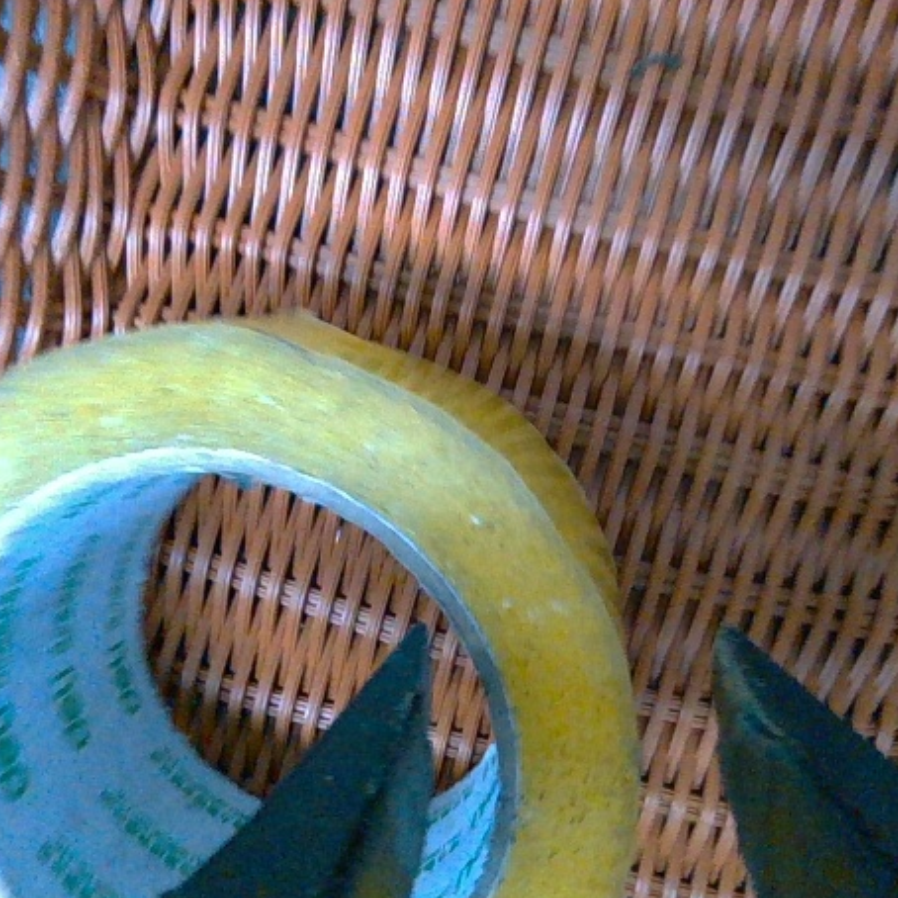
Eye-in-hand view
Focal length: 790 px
The displacement from the fingertips to the basket seen at 748,281 in the end-effector frame is 4.0 centimetres to the right, 2.7 centimetres up and 6.8 centimetres forward.
The displacement from the fingertips to the tape seen at 353,438 in the end-effector frame is 2.5 centimetres to the left, 2.5 centimetres up and 1.0 centimetres forward.
